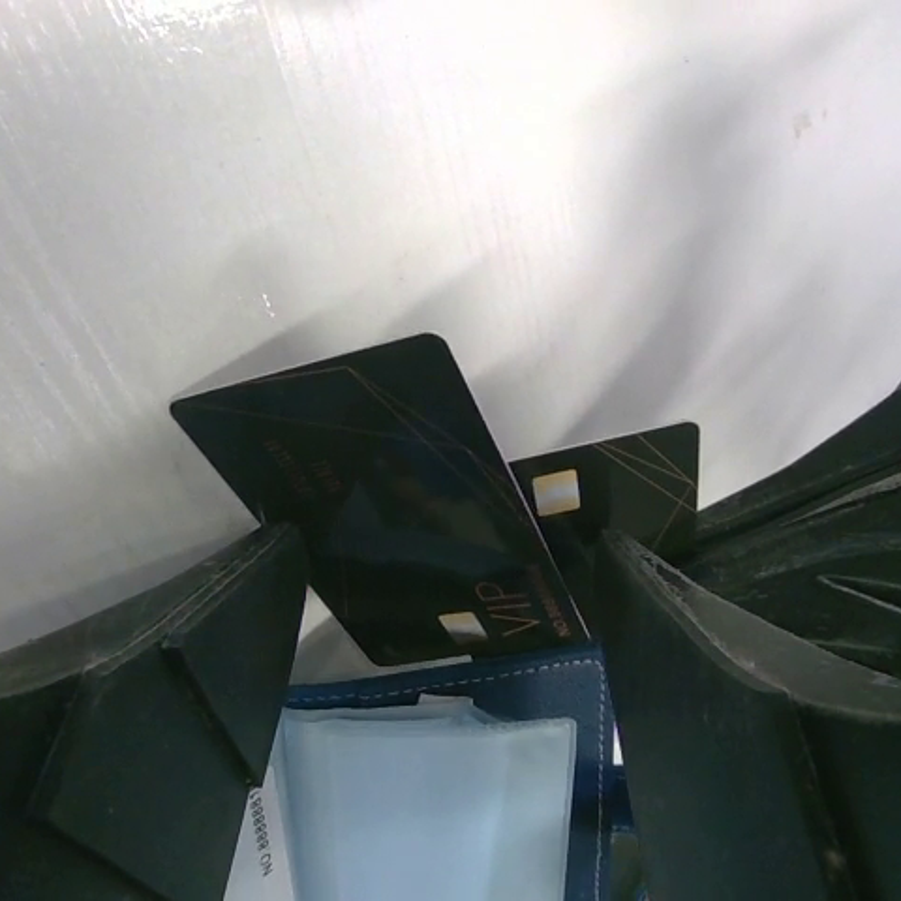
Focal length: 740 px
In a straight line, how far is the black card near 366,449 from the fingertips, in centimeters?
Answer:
2.7 cm
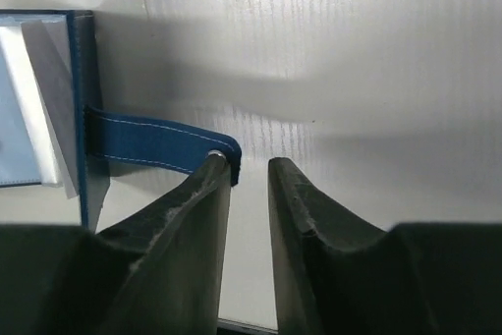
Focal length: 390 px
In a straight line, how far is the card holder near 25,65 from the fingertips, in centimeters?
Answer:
12.8 cm
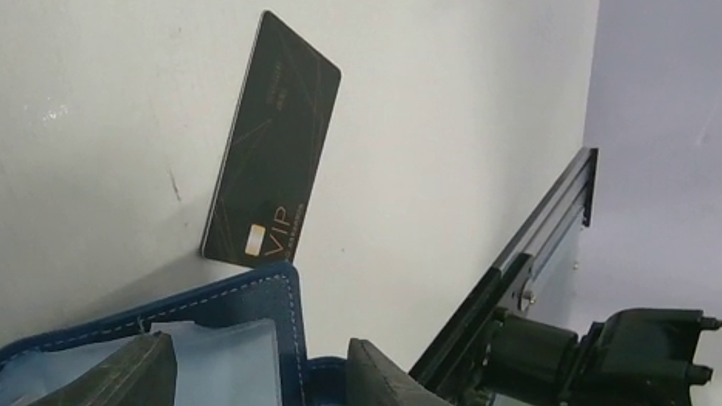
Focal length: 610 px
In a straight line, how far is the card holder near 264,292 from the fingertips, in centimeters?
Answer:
2.9 cm
